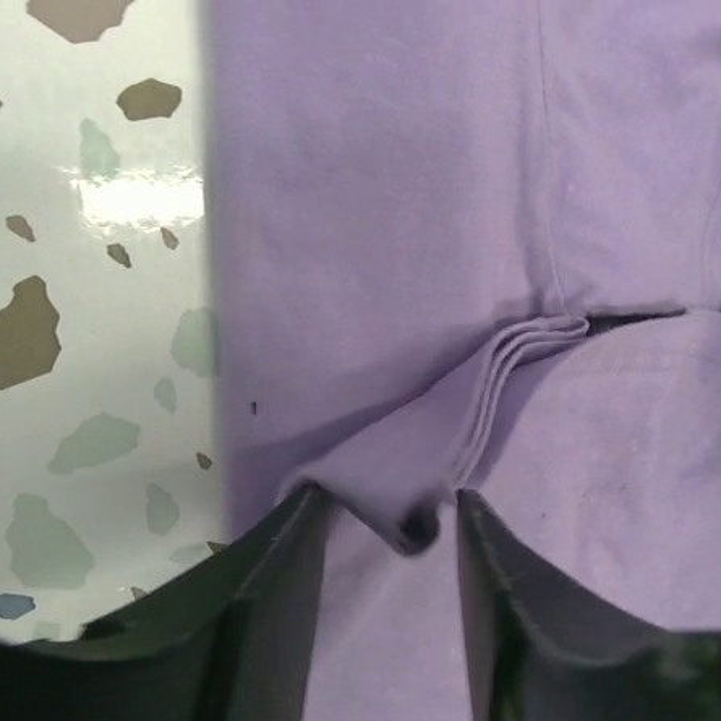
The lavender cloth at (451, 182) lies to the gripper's right.
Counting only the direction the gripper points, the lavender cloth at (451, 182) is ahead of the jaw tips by 7.8 cm.
